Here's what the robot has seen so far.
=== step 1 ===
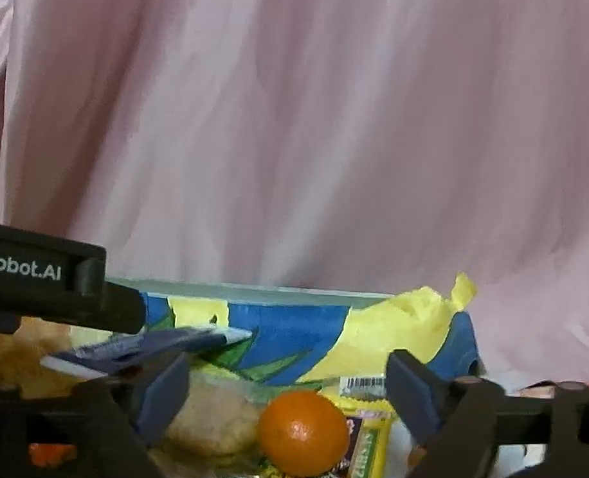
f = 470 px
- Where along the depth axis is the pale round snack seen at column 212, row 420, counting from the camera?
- Estimated at 7 inches.
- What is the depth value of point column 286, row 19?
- Approximately 14 inches.
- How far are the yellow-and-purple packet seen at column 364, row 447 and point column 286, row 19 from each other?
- Around 12 inches.
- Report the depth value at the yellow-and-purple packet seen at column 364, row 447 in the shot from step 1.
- The yellow-and-purple packet seen at column 364, row 447 in the shot from step 1 sits about 7 inches away.
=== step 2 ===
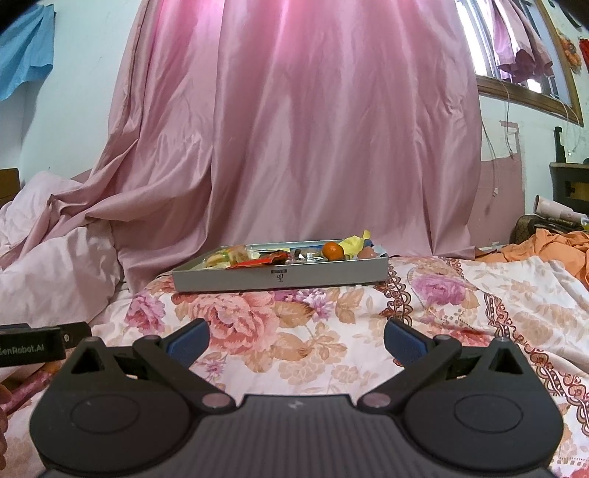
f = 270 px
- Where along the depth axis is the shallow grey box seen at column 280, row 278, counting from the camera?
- Approximately 16 inches.
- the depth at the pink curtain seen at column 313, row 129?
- 24 inches from the camera.
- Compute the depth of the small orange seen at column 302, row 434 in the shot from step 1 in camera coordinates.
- Somewhere near 6 inches.
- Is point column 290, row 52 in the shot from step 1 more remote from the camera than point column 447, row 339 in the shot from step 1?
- yes
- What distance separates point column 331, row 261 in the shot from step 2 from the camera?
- About 15 inches.
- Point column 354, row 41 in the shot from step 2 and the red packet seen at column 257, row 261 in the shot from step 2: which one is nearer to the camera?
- The red packet seen at column 257, row 261 in the shot from step 2, it seems.
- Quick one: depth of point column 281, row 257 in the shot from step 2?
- 16 inches, roughly.
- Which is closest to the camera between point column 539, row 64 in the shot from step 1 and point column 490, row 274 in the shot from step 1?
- Point column 539, row 64 in the shot from step 1 is nearer.
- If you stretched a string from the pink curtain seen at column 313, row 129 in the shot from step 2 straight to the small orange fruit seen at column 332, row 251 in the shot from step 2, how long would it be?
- Straight line: 13 inches.
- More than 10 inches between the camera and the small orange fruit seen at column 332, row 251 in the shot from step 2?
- yes
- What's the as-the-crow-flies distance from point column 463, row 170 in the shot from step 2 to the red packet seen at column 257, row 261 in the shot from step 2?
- About 23 inches.
